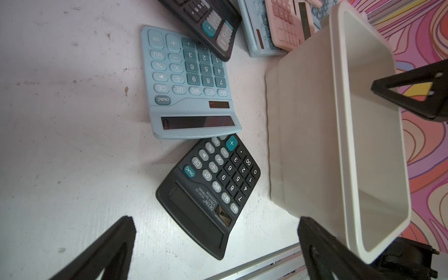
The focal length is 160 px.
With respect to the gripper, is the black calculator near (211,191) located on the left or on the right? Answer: left
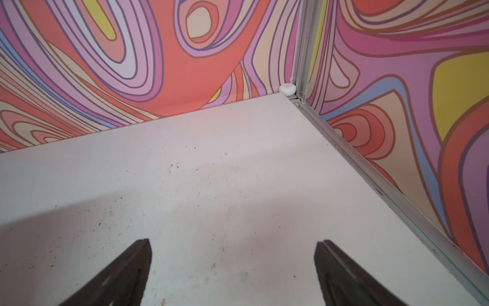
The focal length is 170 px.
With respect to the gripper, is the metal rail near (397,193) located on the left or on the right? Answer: right
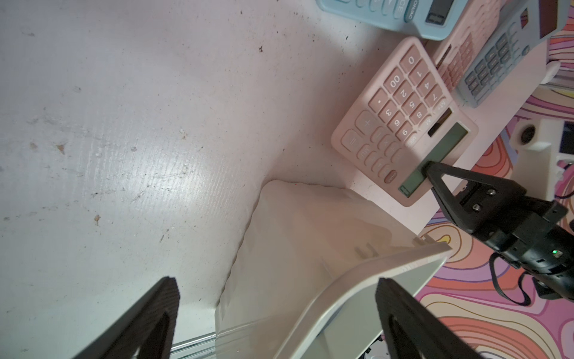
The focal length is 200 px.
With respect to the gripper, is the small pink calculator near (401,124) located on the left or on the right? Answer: right
